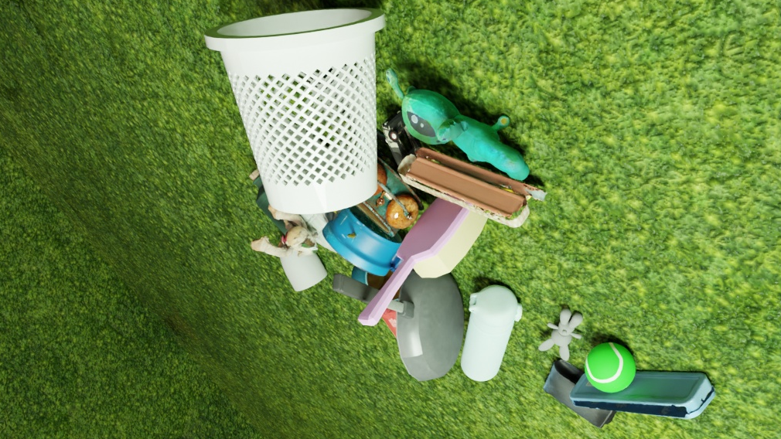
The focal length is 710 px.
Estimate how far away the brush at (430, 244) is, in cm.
90.4
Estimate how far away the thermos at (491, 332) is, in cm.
108.8
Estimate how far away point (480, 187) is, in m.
0.836
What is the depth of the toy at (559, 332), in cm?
99.5
